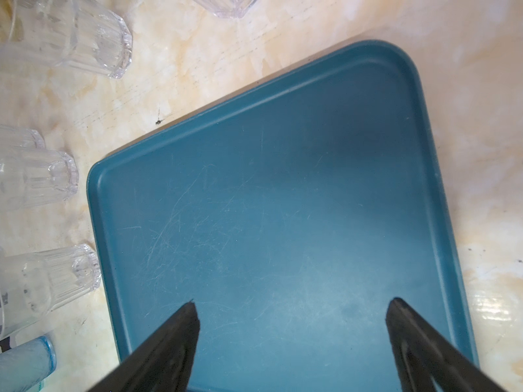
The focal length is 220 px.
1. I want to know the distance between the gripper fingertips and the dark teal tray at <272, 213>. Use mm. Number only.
104
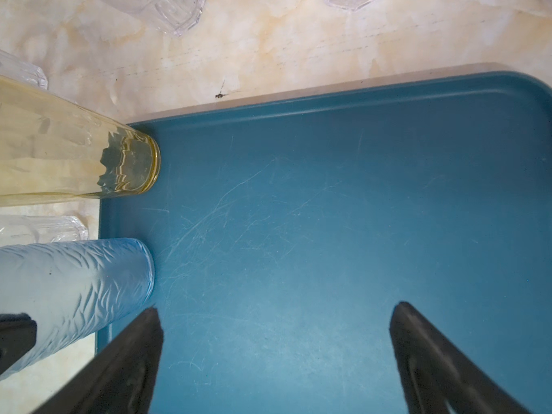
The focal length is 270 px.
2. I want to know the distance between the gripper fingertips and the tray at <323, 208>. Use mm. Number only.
127
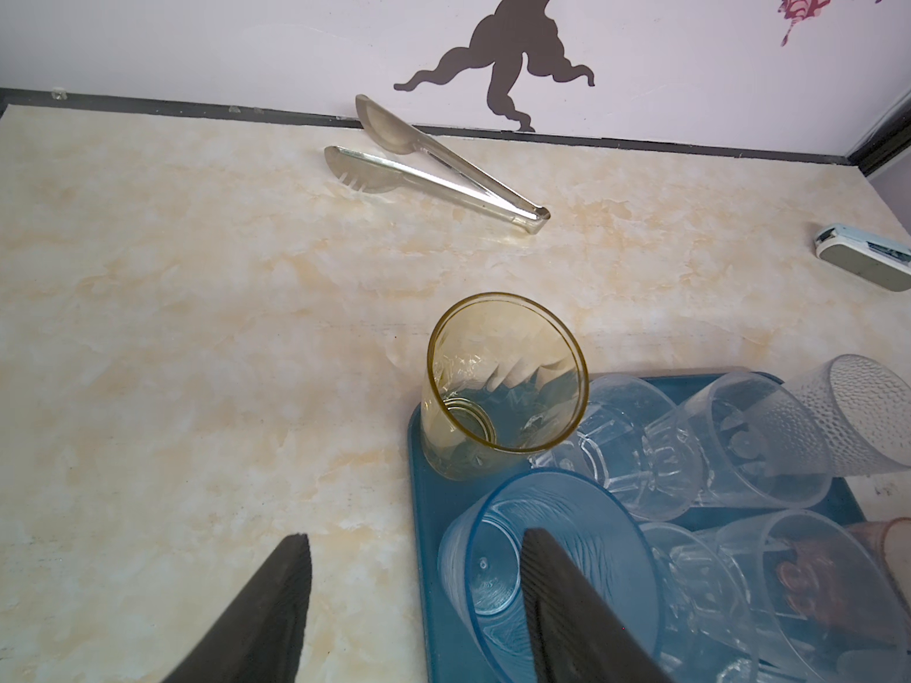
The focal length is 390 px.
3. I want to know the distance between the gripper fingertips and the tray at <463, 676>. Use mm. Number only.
224
